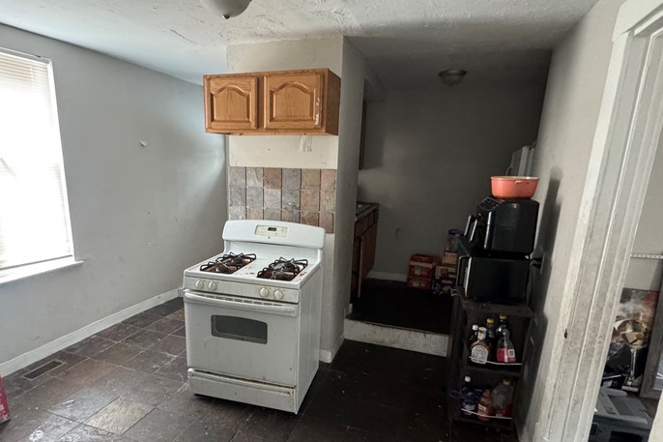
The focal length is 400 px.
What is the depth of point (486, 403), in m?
2.48
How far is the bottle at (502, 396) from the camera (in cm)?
255.7
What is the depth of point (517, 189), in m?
2.37
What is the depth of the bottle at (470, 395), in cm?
258.3
